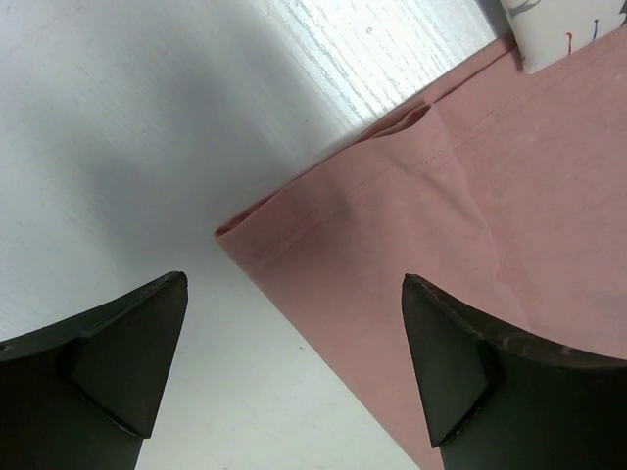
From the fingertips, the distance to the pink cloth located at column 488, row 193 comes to 11.7 centimeters.
